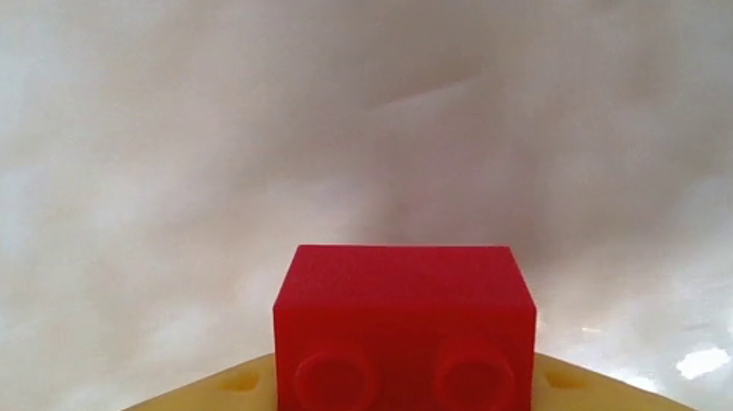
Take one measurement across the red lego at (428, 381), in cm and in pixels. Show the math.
Real size ≈ 3.0 cm
Edges: (277, 381), (531, 381)
Size in the image = 531 - 277 = 254 px
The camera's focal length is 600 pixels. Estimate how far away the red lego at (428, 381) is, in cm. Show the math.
Depth = focal length · real size / size in the image = 600 · 3.0 / 254 = 7.1 cm
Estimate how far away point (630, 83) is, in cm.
10.3
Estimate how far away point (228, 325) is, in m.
0.13
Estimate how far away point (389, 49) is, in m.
0.11
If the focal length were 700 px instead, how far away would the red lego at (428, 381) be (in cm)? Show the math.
Depth = focal length · real size / size in the image = 700 · 3.0 / 254 = 8.3 cm
